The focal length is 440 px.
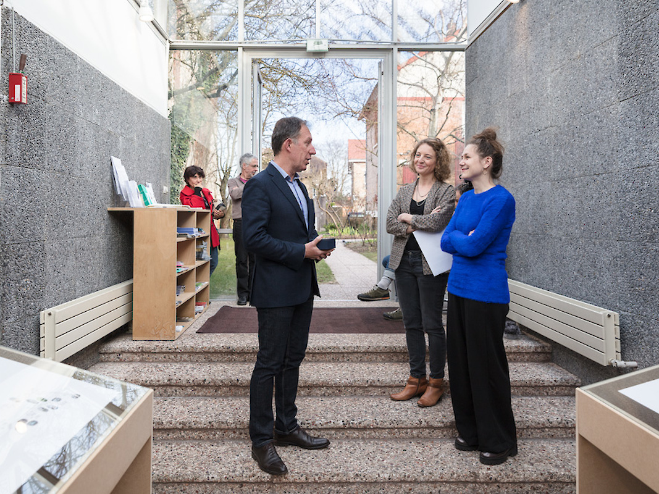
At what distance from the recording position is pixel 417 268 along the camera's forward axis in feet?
8.31

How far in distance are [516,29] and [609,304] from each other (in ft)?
8.03

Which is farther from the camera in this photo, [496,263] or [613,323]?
[613,323]

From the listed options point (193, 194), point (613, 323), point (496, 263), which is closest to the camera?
point (496, 263)

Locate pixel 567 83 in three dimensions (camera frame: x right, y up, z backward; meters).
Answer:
(1.61, 1.11, -2.97)

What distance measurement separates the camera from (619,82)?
2464 mm

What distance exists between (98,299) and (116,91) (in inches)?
67.5

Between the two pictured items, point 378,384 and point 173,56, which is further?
point 173,56

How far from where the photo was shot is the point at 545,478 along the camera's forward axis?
205 centimetres

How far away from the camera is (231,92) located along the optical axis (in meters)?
5.26

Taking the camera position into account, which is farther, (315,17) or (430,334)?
(315,17)

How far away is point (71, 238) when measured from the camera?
2.89 m

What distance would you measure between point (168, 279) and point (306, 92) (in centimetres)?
292

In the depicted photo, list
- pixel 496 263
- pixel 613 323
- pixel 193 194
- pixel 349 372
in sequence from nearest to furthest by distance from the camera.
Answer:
pixel 496 263 → pixel 613 323 → pixel 349 372 → pixel 193 194

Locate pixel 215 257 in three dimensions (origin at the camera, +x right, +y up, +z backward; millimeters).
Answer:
(-1280, -115, -5020)

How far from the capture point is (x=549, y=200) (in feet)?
10.5

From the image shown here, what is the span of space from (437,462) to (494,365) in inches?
21.9

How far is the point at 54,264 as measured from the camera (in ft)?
8.83

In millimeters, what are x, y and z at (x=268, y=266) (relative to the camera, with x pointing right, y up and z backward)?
(-275, -88, -2006)

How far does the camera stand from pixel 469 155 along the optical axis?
2.11 metres

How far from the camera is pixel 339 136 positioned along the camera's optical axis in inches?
207

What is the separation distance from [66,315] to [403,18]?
4.69 m

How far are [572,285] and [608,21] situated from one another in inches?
63.6
